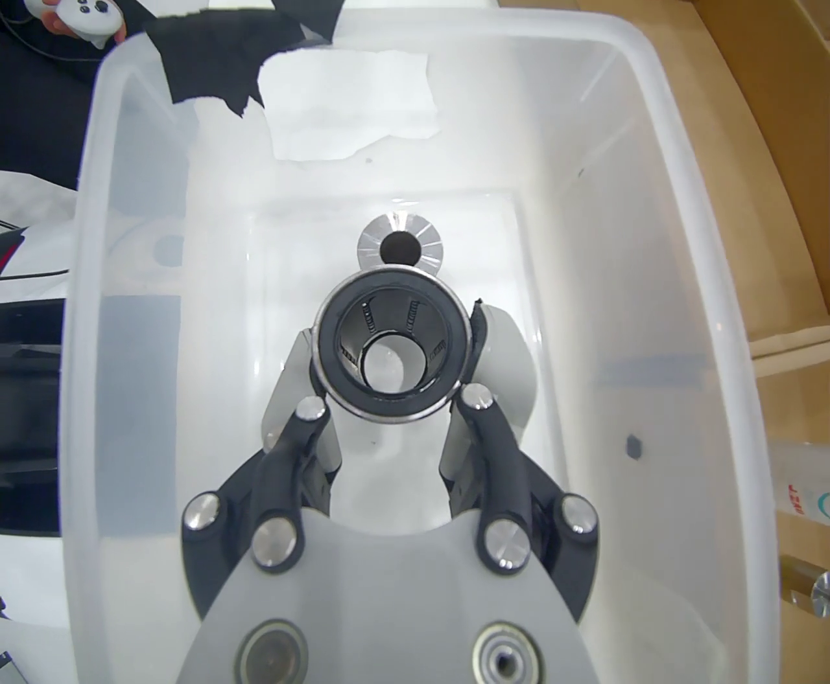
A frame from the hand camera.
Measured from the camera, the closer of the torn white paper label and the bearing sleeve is the bearing sleeve.
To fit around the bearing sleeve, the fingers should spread 5.2 centimeters.
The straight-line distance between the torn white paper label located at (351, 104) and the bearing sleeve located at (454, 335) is 10.7 centimeters.
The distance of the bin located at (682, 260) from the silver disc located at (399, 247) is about 10.2 centimeters.
